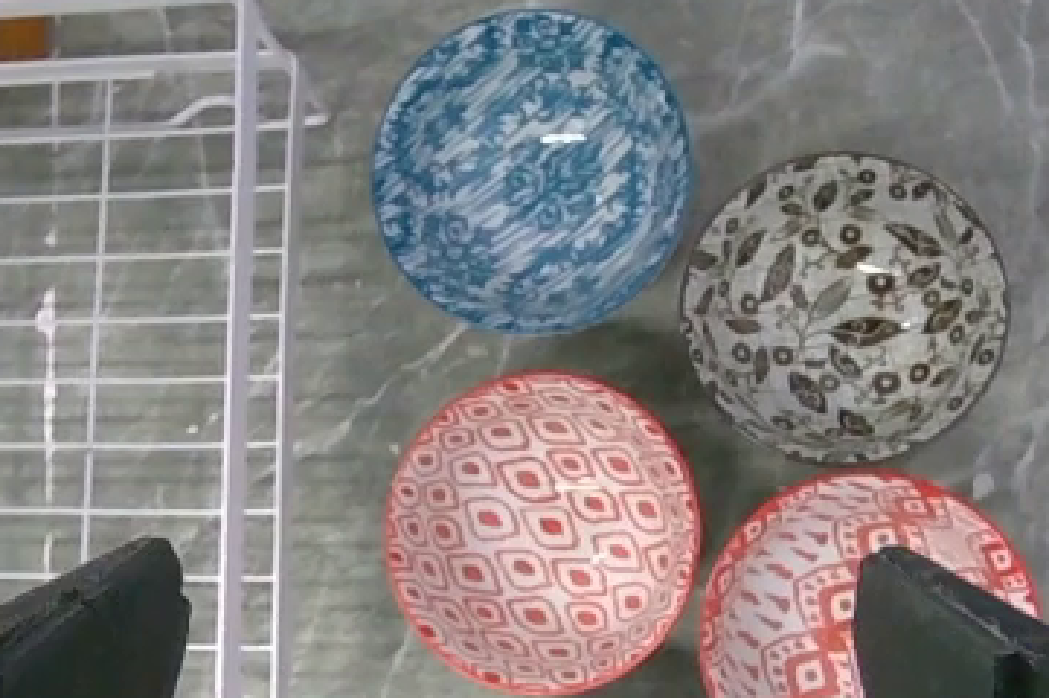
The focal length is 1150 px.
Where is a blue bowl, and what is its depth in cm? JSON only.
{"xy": [533, 146], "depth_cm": 46.1}
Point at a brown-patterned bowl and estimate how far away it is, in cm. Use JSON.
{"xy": [844, 295], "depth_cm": 46.2}
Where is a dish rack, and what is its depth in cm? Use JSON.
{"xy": [4, 292], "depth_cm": 52.7}
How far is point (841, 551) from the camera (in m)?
0.424
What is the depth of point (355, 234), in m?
0.506
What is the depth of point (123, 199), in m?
0.524
